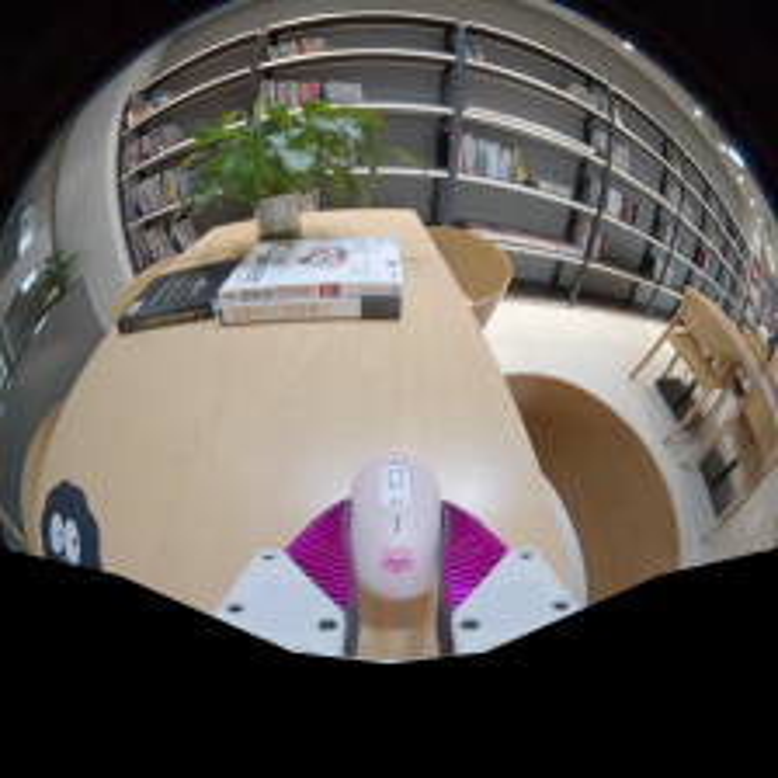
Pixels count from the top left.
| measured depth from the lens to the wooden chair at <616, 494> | 30.1 cm |
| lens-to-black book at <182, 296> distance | 41.3 cm |
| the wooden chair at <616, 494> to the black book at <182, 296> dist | 73.3 cm |
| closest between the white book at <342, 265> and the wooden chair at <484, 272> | the white book |
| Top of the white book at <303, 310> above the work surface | 2.7 cm |
